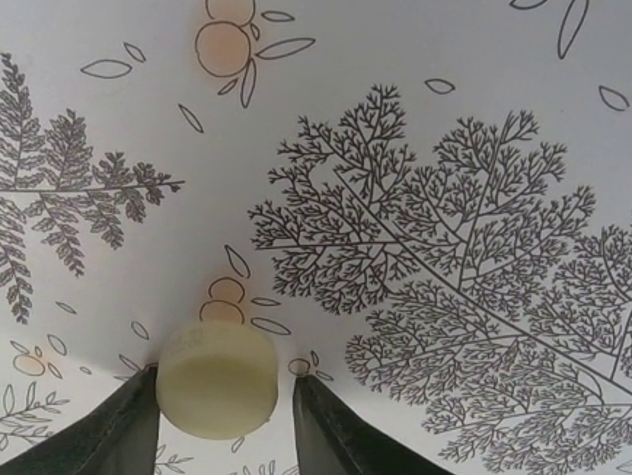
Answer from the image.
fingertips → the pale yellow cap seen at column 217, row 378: 0.5in
